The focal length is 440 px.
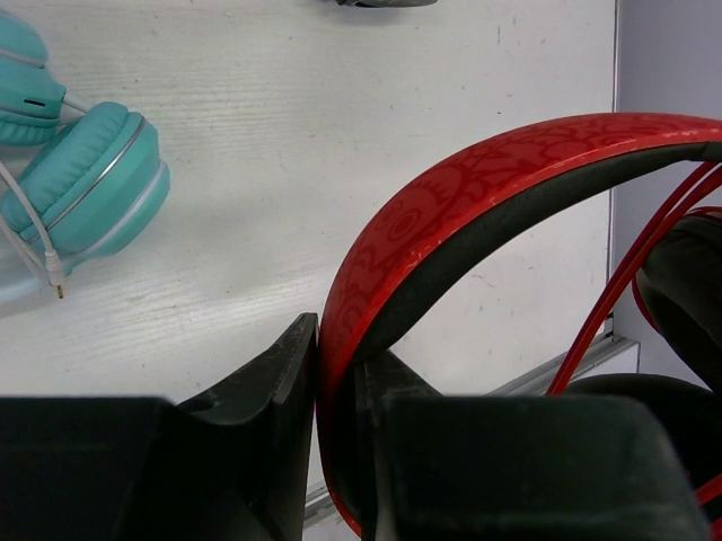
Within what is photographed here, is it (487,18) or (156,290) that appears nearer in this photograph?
(156,290)

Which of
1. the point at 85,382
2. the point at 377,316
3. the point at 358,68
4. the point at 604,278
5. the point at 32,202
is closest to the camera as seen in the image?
the point at 377,316

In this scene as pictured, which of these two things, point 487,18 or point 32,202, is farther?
point 487,18

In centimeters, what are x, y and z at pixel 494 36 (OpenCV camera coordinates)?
(13.2, -22.1, 40.7)

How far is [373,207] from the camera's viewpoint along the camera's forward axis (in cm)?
37.6

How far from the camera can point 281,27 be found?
30.8cm

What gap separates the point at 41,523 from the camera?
1.13 inches

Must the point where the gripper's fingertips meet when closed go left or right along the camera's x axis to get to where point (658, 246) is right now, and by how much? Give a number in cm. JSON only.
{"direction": "right", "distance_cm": 10.4}

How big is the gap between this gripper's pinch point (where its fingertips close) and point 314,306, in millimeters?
217

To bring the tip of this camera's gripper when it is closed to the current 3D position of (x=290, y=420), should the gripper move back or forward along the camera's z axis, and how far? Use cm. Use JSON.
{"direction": "back", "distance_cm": 6.3}

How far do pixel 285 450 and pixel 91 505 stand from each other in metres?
0.055

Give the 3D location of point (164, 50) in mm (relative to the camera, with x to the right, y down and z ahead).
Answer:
(-118, -140, 274)

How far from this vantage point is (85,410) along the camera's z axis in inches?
1.31

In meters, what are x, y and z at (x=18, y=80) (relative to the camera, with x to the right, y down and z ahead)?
(-0.146, -0.085, 0.191)

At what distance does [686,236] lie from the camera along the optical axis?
5.31 inches

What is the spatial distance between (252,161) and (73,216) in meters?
0.137

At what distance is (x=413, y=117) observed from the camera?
0.378 m

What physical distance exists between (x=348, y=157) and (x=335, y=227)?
0.057 m

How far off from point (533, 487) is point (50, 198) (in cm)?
22.7

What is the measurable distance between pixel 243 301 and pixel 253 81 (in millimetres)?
157

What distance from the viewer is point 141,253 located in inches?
11.40

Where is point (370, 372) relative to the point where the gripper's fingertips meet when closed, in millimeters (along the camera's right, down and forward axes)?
(9, 4, -57)

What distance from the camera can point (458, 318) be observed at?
453mm

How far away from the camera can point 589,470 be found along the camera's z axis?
3.0cm

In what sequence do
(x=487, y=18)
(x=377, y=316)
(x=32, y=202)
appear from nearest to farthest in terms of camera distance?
(x=377, y=316) < (x=32, y=202) < (x=487, y=18)

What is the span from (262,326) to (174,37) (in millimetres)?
205
